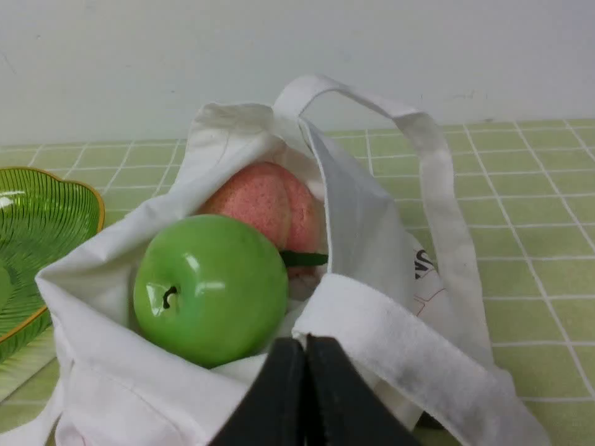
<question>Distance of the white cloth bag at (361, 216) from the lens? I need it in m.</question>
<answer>Estimated at 0.28 m.</answer>
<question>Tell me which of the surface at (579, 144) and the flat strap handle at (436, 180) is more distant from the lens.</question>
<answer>Farther: the surface at (579, 144)</answer>
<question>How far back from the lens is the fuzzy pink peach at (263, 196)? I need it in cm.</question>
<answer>I'd say 34 cm.</answer>
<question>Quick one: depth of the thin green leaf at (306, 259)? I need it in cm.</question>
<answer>The camera is 36 cm from the thin green leaf at (306, 259).</answer>
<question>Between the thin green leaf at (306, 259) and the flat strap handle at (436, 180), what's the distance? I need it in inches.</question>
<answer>roughly 4 in</answer>
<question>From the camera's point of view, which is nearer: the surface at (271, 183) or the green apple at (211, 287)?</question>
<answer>The green apple at (211, 287) is closest.</answer>
